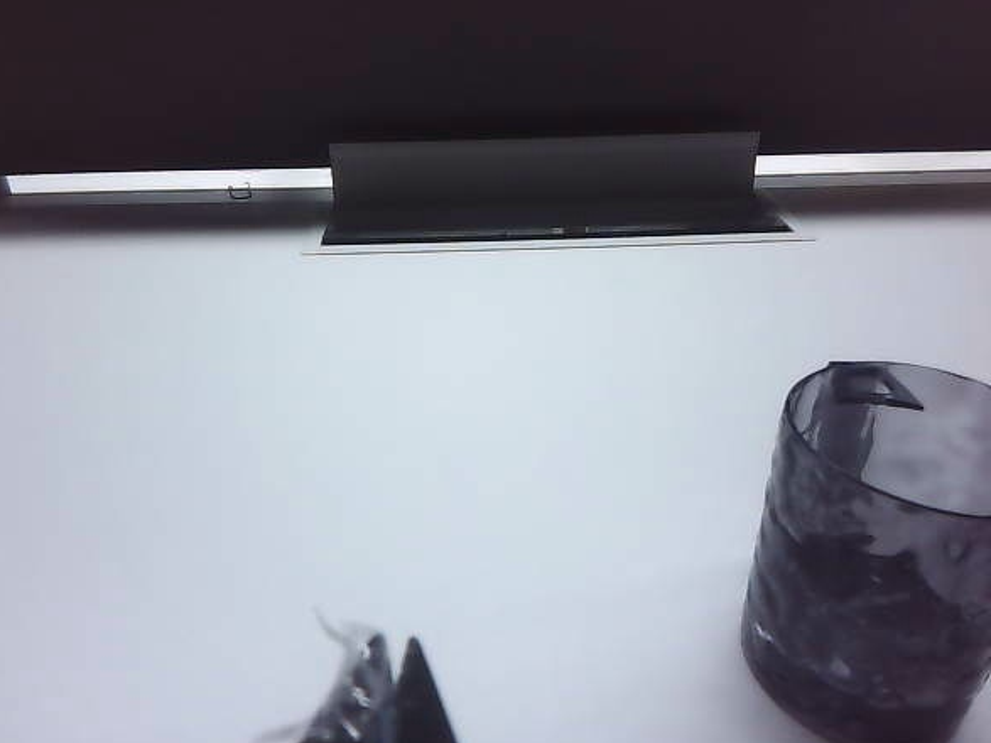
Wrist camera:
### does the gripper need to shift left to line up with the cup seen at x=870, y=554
Nope

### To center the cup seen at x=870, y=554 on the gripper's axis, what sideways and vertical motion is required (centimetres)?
Right 11.6 cm and down 6.5 cm

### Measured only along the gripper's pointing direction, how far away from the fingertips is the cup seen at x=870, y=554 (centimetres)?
9.1 cm

